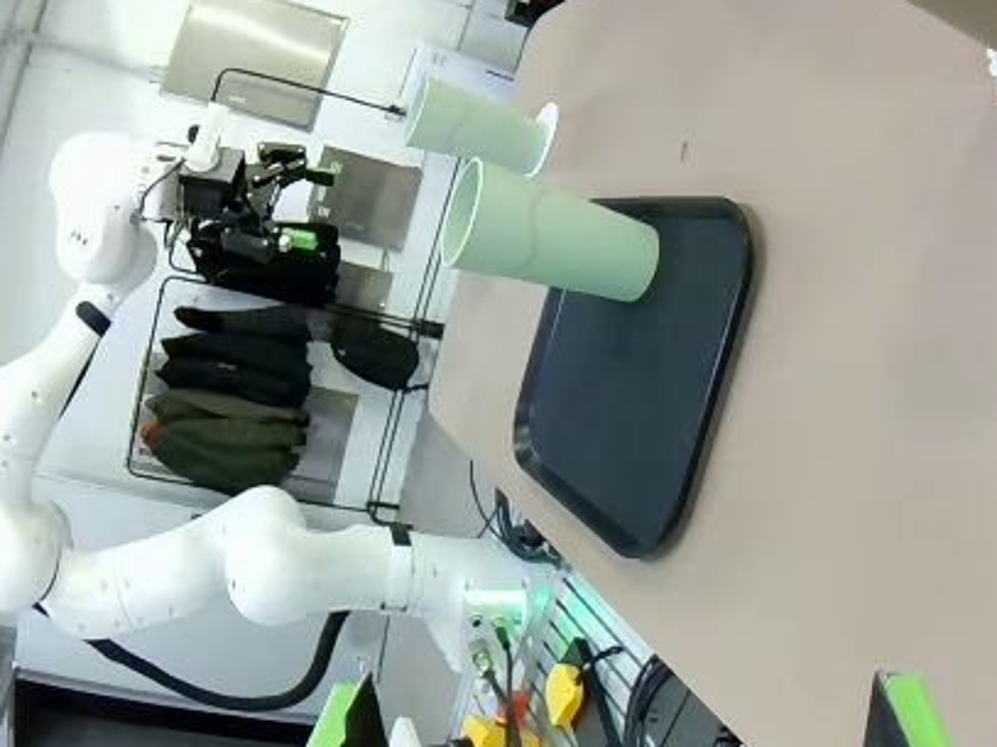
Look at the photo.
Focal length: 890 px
(1) width of the mint cup at (515, 226) (centimeters)? Leave out the unit.
Solution: 7.1
(2) length the mint cup at (515, 226) please
I need it in centimeters. Leave out the unit.
Solution: 17.1
(3) How far is the black tray at (625, 378) from the mint cup at (515, 226) (centimeters)? Leave out the unit.
Solution: 15.6
(4) what depth is the mint cup at (515, 226) at
I need it in centimeters. Leave out the unit.
Solution: 63.0
